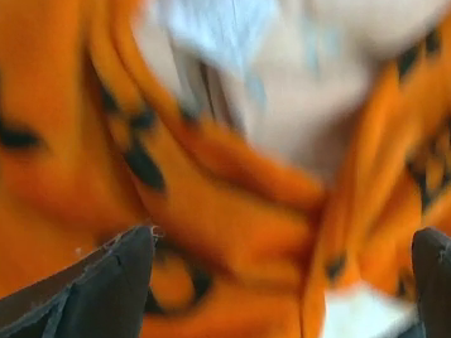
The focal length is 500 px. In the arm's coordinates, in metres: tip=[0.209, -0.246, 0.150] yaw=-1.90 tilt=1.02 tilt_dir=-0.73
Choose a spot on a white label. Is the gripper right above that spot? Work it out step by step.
White label: pixel (214, 8)
Going straight down, the gripper lands at: (169, 221)
Gap right in the image ~ 0.019 m
Gap up in the image ~ 0.105 m
Image right, in the arm's axes = (cos(yaw), sin(yaw)) = (cos(-1.90), sin(-1.90)) = (-0.323, -0.946)
Image up, in the arm's axes = (-sin(yaw), cos(yaw)) = (0.946, -0.323)
Move = gap right * image right + gap up * image up = 0.019 * (-0.323, -0.946) + 0.105 * (0.946, -0.323) = (0.093, -0.052) m
Target = tip + move = (0.209, -0.246) + (0.093, -0.052) = (0.302, -0.298) m
Distance to move = sqrt(0.093**2 + (-0.052)**2) = 0.107 m
Lined up (within 0.02 m)? 0.107 >= 0.02, so no
